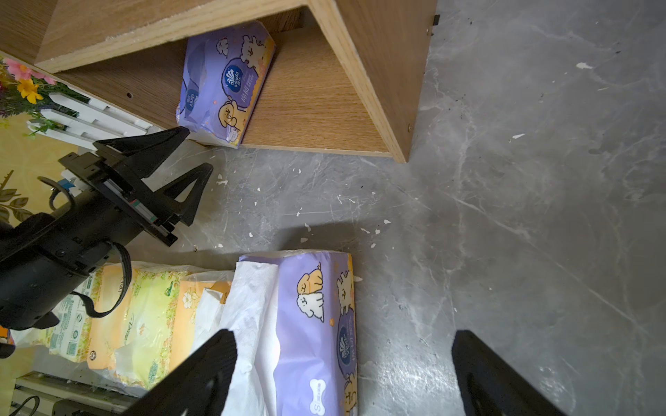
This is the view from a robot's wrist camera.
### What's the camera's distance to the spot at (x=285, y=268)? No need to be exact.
Maybe 19 centimetres.

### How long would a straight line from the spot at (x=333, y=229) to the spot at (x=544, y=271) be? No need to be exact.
About 18 centimetres.

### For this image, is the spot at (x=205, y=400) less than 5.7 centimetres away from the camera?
no

